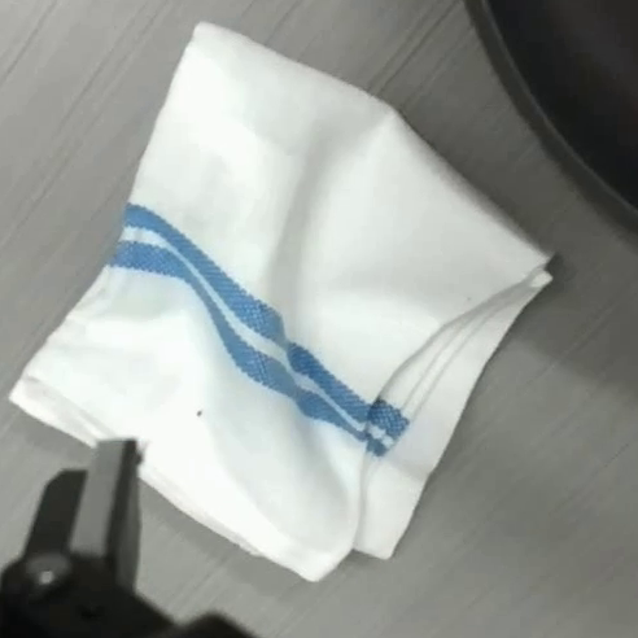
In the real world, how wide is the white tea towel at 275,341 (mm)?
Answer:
148 millimetres
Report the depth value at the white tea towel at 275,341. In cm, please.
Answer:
36.2 centimetres
